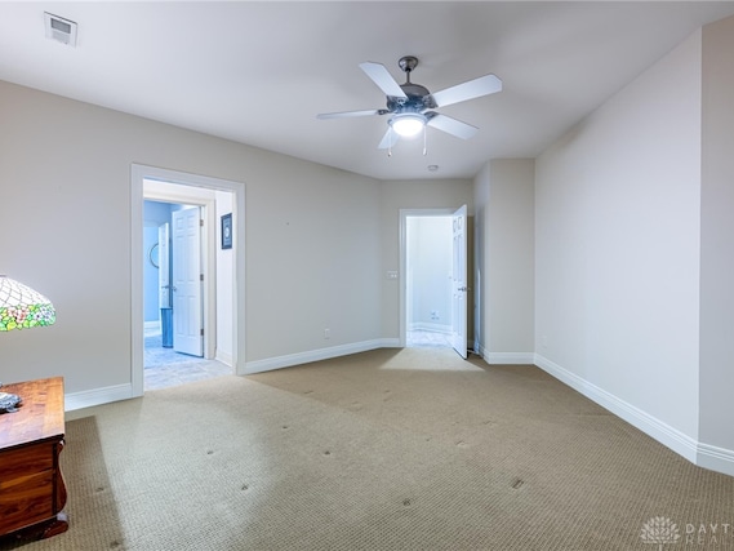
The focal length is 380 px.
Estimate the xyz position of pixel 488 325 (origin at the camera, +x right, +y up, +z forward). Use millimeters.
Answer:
(1555, -643, 4781)

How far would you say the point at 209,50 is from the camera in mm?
2382

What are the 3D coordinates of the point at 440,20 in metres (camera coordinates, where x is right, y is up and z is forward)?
(0.40, 1.40, 2.05)

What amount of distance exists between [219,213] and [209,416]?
9.18 feet

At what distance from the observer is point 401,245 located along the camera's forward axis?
5.72 metres

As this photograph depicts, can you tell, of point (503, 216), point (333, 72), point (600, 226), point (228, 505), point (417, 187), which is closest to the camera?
point (228, 505)

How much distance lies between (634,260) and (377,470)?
7.82 feet

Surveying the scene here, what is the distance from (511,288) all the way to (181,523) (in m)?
4.08

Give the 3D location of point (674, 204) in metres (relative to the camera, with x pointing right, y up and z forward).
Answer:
(1.98, 0.46, 2.39)

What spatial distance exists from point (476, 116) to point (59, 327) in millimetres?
3919

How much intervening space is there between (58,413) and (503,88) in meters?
3.44

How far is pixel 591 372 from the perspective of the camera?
3376 mm

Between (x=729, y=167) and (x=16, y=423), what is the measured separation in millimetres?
3889

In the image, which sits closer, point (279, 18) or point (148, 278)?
point (279, 18)

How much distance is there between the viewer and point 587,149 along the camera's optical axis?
3.39m

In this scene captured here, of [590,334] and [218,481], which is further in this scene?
[590,334]

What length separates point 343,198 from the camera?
5.22m

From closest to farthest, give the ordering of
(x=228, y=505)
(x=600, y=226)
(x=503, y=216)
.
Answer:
(x=228, y=505)
(x=600, y=226)
(x=503, y=216)

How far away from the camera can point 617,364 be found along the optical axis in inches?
118

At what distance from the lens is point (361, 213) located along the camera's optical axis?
5.46 metres

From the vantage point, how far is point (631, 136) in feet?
9.16

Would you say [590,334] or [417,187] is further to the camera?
[417,187]

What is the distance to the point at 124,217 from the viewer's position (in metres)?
3.36
